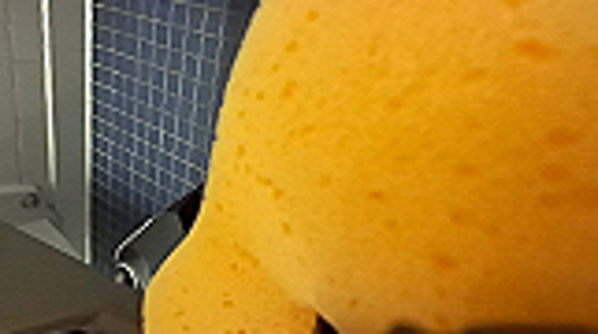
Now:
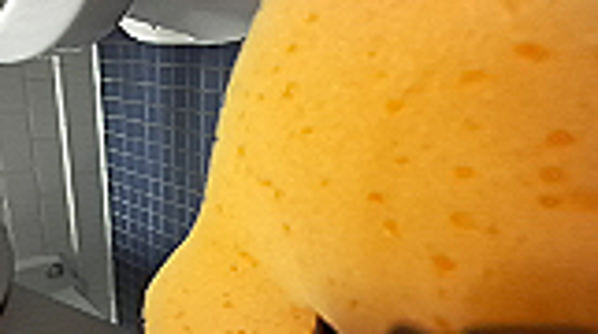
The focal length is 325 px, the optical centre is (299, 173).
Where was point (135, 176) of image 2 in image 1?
[121, 115]
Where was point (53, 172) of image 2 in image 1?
[34, 98]
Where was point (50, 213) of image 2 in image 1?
[27, 141]
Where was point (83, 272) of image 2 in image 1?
[59, 206]
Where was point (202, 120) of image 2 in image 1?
[199, 66]
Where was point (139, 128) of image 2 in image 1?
[130, 64]
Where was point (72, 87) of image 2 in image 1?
[60, 7]
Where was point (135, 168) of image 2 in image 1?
[120, 107]
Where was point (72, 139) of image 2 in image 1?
[56, 63]
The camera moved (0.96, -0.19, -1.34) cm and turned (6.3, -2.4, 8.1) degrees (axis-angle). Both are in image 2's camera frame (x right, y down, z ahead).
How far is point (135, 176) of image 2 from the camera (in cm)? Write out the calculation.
Match in image 1: (121, 115)
Lens distortion: small
With the camera's turn undone = (121, 115) rotated by (-6.3, 2.4, -8.1) degrees = (136, 176)
Parallax in x = 136 - 135 = 1 px, too small to triangulate
Depth: about 92.2 cm
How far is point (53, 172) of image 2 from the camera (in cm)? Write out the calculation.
Match in image 1: (34, 98)
Lens distortion: small
With the camera's turn undone = (34, 98) rotated by (-6.3, 2.4, -8.1) degrees = (54, 172)
Parallax in x = 54 - 53 = 1 px, too small to triangulate
Depth: about 90.1 cm
